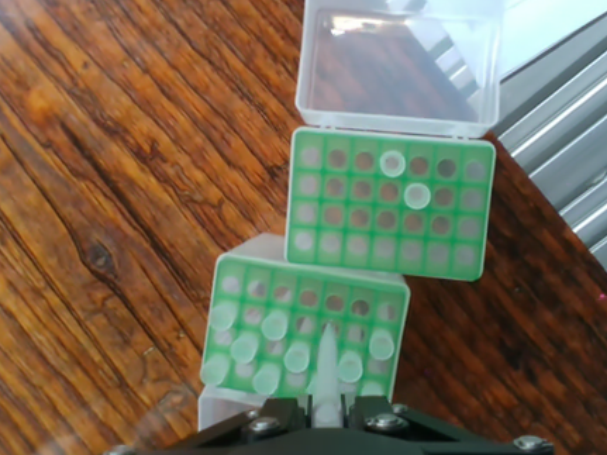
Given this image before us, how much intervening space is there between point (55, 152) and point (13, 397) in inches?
8.73

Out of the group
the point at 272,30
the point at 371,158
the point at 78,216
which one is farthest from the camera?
the point at 78,216

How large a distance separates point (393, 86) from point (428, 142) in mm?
144

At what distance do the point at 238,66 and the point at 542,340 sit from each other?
13.29 inches

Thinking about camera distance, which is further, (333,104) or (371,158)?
(333,104)

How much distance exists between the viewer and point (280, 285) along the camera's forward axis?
0.410 m

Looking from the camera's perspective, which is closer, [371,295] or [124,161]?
[371,295]

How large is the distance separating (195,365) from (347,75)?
279 millimetres

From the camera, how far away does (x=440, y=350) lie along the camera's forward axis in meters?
0.533

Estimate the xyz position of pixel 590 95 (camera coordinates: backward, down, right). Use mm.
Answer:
(-496, -105, 228)

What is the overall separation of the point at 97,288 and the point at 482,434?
0.353 meters

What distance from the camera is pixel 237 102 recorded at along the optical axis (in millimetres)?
525

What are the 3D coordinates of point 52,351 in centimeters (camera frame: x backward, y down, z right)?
(-57.1, 10.8, -21.9)

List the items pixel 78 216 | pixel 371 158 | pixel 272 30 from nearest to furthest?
pixel 371 158, pixel 272 30, pixel 78 216

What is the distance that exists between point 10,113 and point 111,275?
158 millimetres

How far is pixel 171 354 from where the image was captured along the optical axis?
55.9 centimetres

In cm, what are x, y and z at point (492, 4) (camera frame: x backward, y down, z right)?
(-48.7, -17.2, 14.6)

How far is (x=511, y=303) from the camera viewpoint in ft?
1.708

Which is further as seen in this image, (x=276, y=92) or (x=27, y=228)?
(x=27, y=228)

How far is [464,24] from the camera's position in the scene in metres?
0.497

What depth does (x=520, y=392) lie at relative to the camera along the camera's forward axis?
20.83 inches

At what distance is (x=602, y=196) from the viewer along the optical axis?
0.505 meters

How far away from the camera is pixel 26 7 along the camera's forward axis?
1.755 ft
